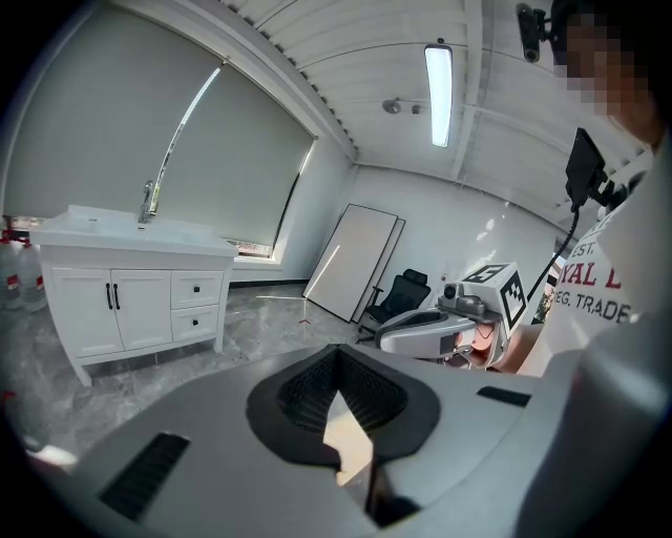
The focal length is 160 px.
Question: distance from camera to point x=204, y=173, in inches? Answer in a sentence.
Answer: Point x=204, y=173 lies at roughly 50.9 in from the camera.

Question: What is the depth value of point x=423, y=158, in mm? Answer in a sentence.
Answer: The camera is separated from point x=423, y=158 by 2335 mm.

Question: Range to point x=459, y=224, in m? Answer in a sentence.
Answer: Seen from the camera, point x=459, y=224 lies at a depth of 2.333 m.

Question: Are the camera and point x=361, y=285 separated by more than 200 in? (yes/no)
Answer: No.

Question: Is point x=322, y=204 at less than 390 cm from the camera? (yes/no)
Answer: Yes.

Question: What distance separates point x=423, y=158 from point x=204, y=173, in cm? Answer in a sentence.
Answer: The distance of point x=423, y=158 from point x=204, y=173 is about 335.5 cm.

